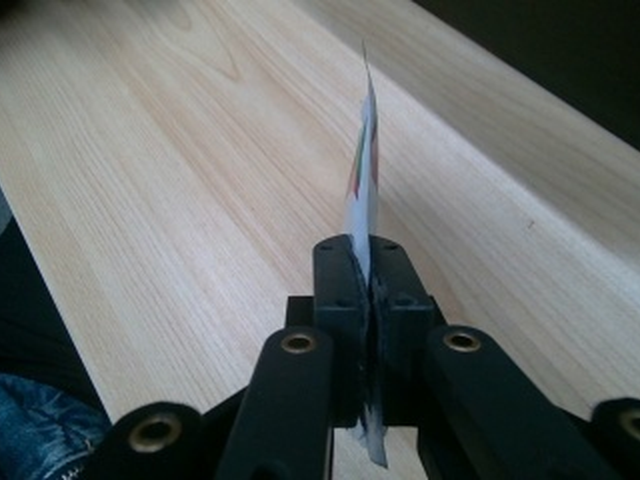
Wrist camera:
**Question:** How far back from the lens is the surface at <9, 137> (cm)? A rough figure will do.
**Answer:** Around 23 cm.

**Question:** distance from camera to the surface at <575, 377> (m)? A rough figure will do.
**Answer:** Its depth is about 0.13 m.

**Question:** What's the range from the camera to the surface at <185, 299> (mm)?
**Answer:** The camera is 170 mm from the surface at <185, 299>.

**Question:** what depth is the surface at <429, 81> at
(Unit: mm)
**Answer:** 173 mm, roughly.

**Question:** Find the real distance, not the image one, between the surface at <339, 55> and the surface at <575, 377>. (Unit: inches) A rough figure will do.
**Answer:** Estimated: 6 in.

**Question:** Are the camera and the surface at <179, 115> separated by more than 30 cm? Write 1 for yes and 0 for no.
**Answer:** 0

